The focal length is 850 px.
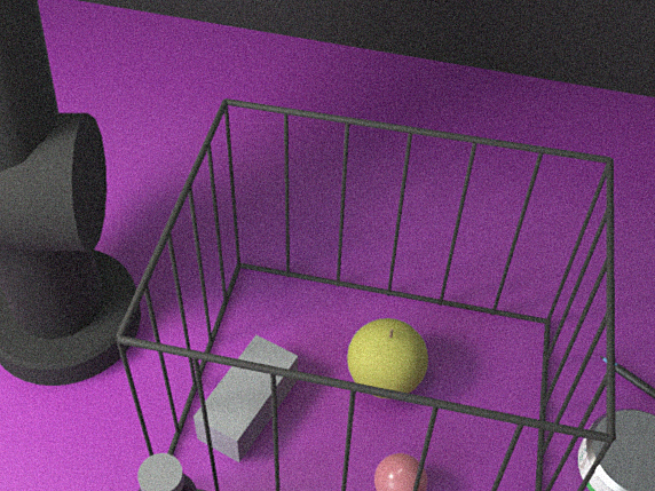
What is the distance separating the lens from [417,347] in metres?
0.726

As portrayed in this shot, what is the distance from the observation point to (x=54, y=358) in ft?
2.407

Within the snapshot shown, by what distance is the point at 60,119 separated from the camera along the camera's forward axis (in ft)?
2.063

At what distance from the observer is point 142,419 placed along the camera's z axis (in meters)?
0.611

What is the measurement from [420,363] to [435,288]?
0.438ft

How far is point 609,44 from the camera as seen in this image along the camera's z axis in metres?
1.008

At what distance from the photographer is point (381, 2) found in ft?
3.418

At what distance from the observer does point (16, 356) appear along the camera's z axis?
0.734 metres

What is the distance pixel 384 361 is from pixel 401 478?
10.0cm

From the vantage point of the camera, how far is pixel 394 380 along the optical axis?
0.716m

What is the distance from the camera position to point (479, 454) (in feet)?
2.379

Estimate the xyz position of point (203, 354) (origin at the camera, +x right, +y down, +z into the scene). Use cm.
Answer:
(-7.8, 6.8, 52.7)

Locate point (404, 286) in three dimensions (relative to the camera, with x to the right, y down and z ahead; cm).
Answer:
(7.7, 4.1, 84.3)

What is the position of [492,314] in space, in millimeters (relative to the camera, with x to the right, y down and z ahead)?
(159, 66, 820)
